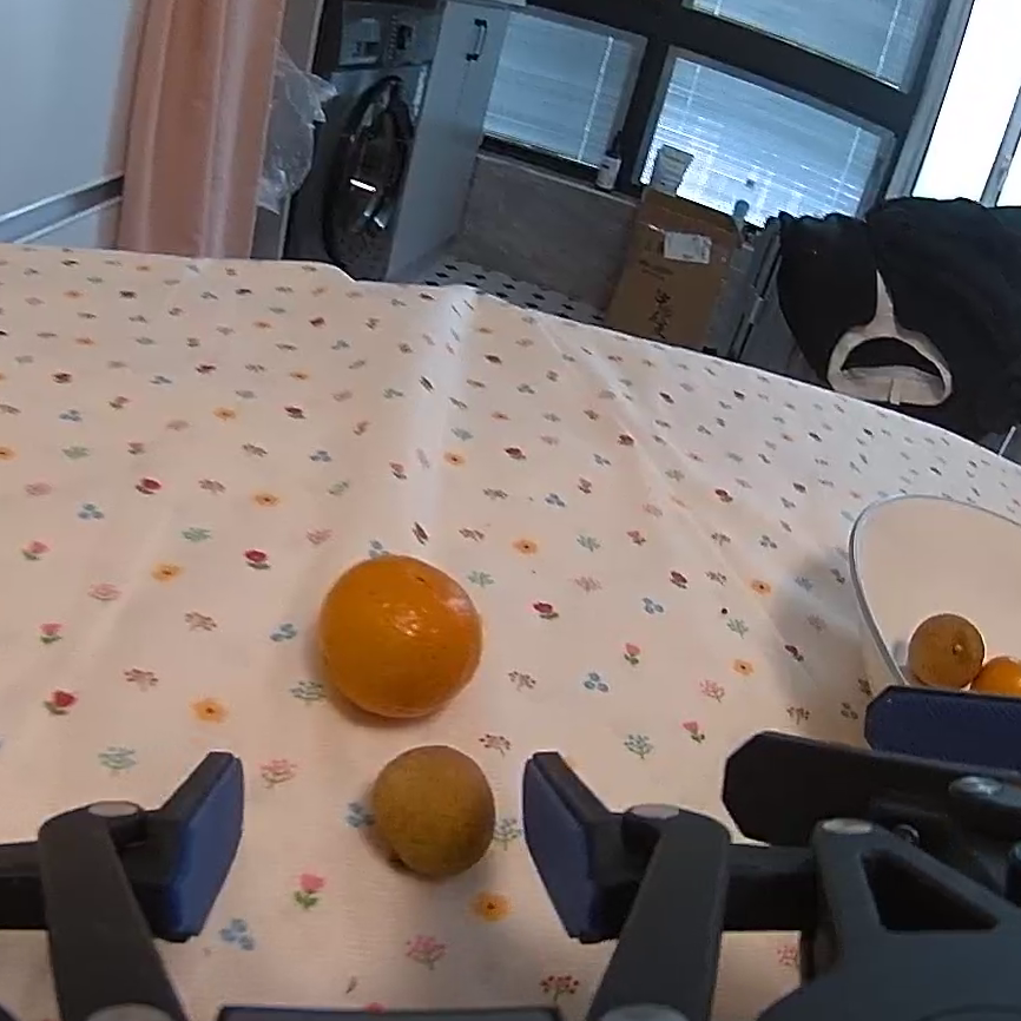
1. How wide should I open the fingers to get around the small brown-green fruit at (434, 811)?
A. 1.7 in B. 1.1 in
B. 1.1 in
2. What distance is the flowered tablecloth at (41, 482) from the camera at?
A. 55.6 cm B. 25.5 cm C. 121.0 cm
B. 25.5 cm
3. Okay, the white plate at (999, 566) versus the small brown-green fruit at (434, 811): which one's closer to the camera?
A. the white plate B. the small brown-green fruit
B. the small brown-green fruit
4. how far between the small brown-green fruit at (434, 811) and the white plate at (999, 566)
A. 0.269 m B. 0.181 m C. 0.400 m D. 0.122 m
A. 0.269 m
